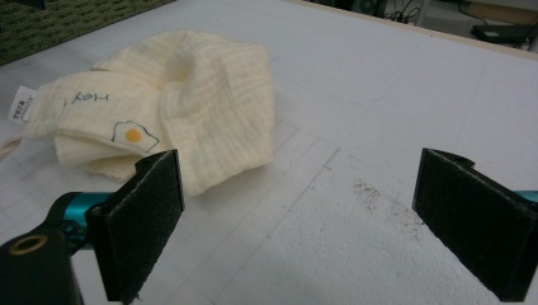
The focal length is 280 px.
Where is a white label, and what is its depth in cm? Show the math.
Pixel: (24, 97)
Endpoints: (16, 123), (28, 88)
Size in the image = √((28 − 16)² + (123 − 88)²) = 37 px
Actual size ≈ 2.9 cm
Distance from the camera = focal length × actual size ÷ size in the image = 280 × 2.9 ÷ 37 = 21.9 cm
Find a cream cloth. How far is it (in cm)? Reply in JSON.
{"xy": [178, 92], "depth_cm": 20.5}
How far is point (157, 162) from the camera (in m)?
0.084
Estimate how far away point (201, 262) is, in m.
0.161
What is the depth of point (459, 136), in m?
0.231
